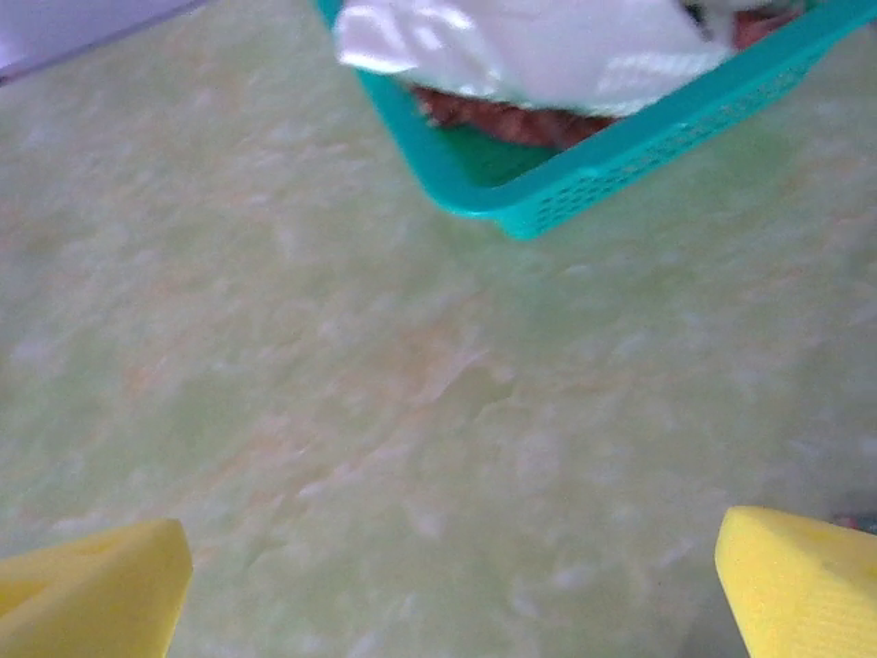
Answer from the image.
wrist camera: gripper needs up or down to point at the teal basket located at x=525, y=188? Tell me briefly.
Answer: Up from the camera's view.
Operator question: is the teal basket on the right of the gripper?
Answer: yes
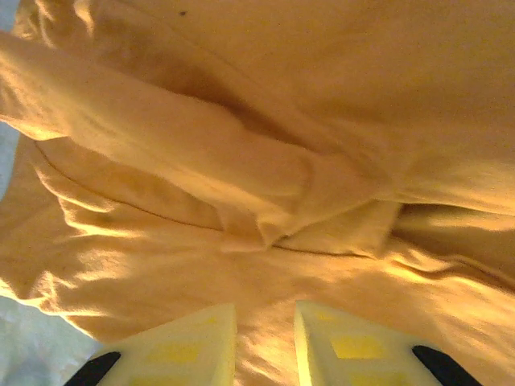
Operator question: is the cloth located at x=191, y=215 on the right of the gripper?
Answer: no
